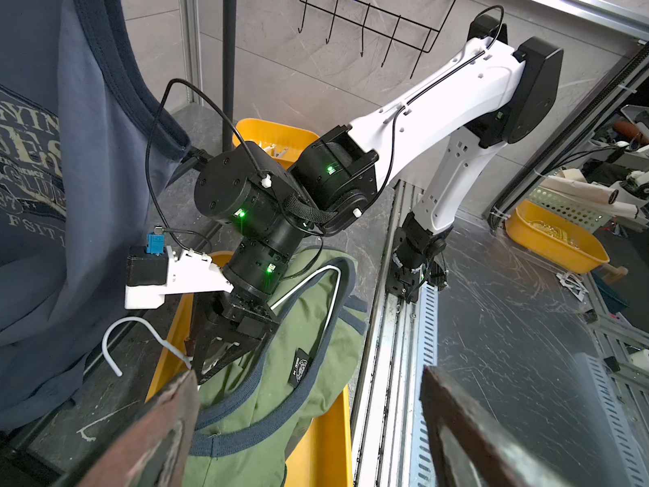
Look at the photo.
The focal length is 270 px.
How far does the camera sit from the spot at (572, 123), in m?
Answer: 0.648 m
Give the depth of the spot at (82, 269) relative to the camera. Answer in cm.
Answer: 25.7 cm
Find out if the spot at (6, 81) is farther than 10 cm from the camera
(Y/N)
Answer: Y
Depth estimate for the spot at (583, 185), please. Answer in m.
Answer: 0.839 m
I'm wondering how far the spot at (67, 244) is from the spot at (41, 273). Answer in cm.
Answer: 13.5 cm
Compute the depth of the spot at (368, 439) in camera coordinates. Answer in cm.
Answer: 42.5 cm
